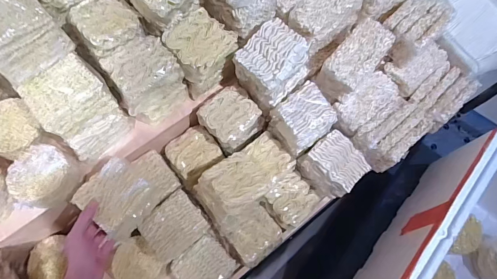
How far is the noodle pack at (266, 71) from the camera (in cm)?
71.0
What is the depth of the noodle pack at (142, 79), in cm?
68.8
